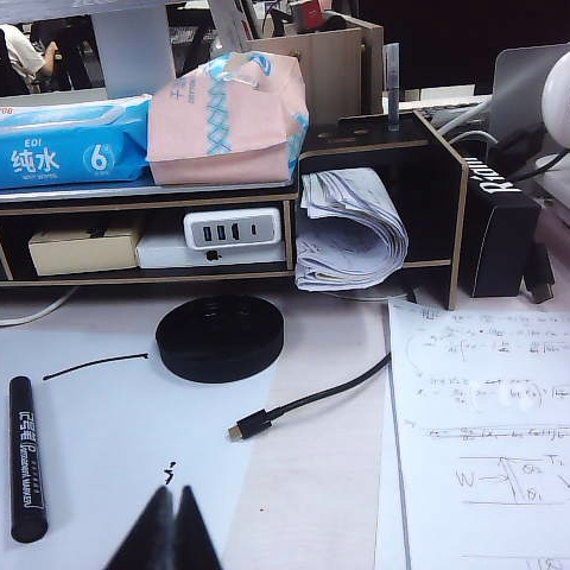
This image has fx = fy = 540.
What's the vertical misalignment between the gripper heading and the marker located at <27, 501>, seen in the wrist cam?
[A] down: 16.6 centimeters
[B] up: 16.6 centimeters
[A] down: 16.6 centimeters
need to line the fingers up with the marker located at <27, 501>, which way, left or right?
[A] left
[B] right
[A] left
By how much should the gripper move forward to bring its tips level with the blue wipes pack?
[A] 35.4 centimeters
[B] 56.2 centimeters
[A] 35.4 centimeters
What's the left-right separation from the fingertips to the blue wipes pack?
[A] right: 17.1 centimeters
[B] left: 17.1 centimeters
[B] left: 17.1 centimeters
The marker located at <27, 501>: still ahead of the fingertips after they advance 6 centimeters in the direction they face?
[A] No
[B] Yes
[B] Yes
